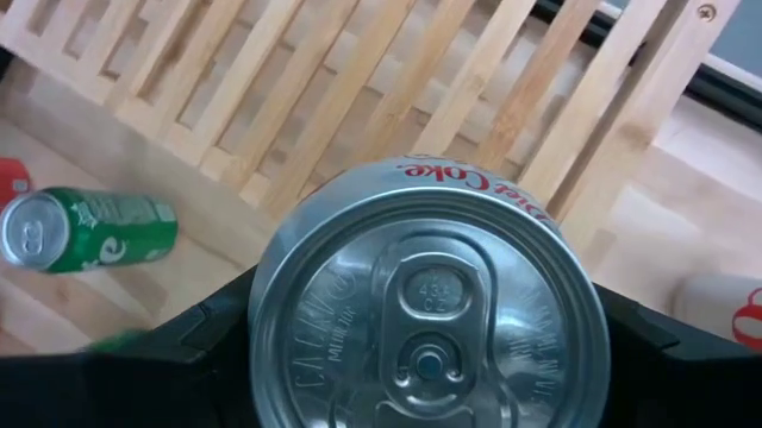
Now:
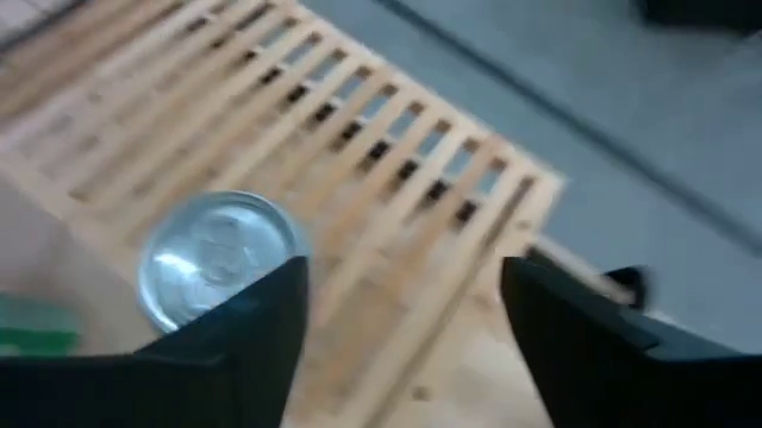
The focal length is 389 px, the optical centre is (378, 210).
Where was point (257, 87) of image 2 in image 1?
out of view
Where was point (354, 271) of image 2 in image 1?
[447, 124]
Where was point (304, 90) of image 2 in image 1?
out of view
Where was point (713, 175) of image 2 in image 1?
out of view
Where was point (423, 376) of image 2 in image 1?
hidden
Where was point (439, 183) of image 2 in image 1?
out of view
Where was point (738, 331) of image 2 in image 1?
out of view
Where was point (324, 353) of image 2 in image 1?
hidden
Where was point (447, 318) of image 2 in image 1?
[582, 168]
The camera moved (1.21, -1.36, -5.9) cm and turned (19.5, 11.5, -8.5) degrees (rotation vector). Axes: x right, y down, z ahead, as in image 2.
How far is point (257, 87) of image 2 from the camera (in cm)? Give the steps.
Match in image 1: out of view, so can't triangulate
Depth by eye ≈ 31.0 cm
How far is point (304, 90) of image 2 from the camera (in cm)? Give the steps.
Match in image 1: out of view, so can't triangulate
Depth by eye ≈ 31.6 cm
